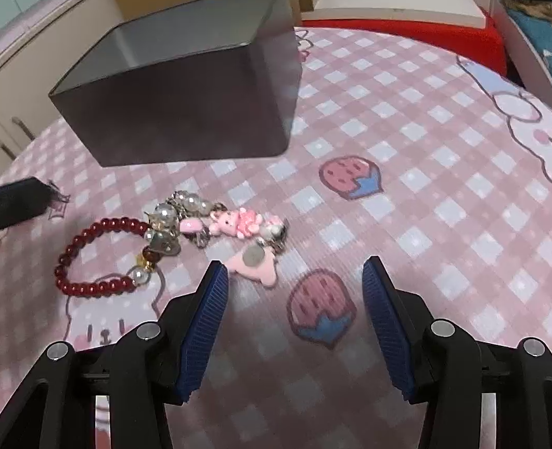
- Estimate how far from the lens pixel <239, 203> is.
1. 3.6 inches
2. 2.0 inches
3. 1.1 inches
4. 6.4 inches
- 4
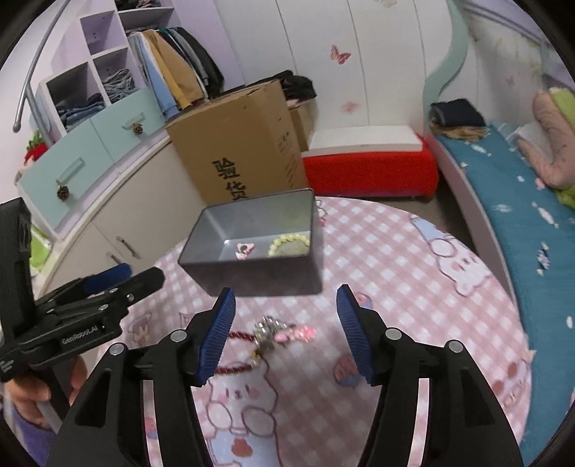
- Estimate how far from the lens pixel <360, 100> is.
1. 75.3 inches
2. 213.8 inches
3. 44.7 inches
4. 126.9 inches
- 3
